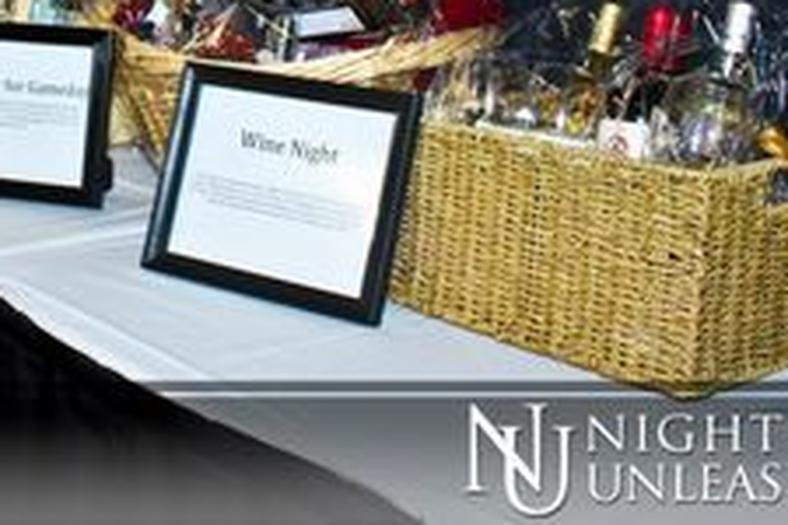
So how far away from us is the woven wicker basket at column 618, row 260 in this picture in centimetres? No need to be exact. approx. 224 cm
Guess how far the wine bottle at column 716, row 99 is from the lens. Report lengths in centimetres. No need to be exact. approx. 225 cm
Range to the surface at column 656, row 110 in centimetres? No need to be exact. approx. 228 cm
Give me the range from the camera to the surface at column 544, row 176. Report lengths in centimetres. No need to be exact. approx. 229 cm
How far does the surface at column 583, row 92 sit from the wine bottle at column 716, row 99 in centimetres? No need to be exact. approx. 16 cm
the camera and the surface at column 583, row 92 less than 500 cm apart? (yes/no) yes
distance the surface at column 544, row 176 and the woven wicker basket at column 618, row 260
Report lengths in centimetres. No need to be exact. approx. 11 cm
